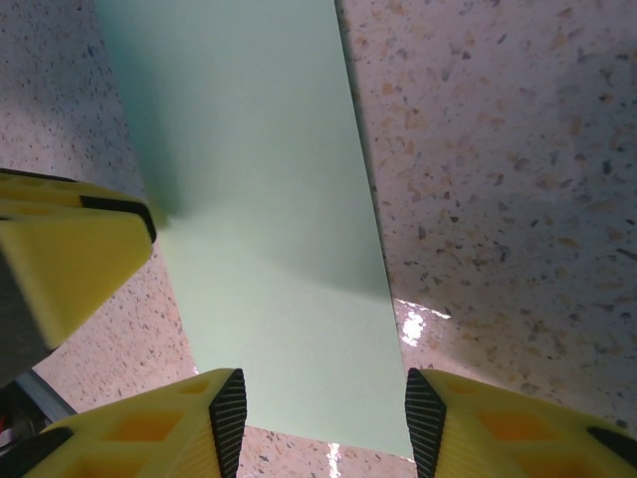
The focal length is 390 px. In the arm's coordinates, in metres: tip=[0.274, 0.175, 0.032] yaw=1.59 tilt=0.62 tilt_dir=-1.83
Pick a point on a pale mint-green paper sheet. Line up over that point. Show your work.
Pale mint-green paper sheet: pixel (235, 90)
Where the gripper would land: (376, 339)
Offset right in the image: about -0.050 m
Offset up in the image: about 0.071 m
Image right, in the arm's axes = (cos(yaw), sin(yaw)) = (cos(1.59), sin(1.59)) = (-0.019, 1.000)
Image up, in the arm's axes = (-sin(yaw), cos(yaw)) = (-1.000, -0.019)
Move = offset right * image right + offset up * image up = -0.050 * (-0.019, 1.000) + 0.071 * (-1.000, -0.019) = (-0.070, -0.051) m
Goal = tip + move = (0.274, 0.175) + (-0.070, -0.051) = (0.204, 0.124) m
Length of the move = sqrt((-0.070)^2 + (-0.051)^2) = 0.087 m
Lined up to begin with (within 0.02 m)? 0.087 >= 0.02, so no
